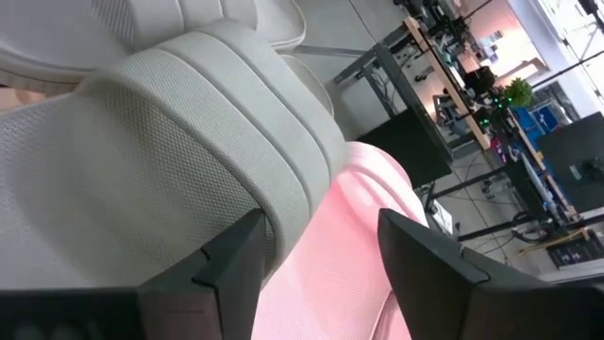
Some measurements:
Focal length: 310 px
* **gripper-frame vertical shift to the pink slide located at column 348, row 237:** down 61mm
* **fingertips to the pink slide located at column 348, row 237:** 104mm
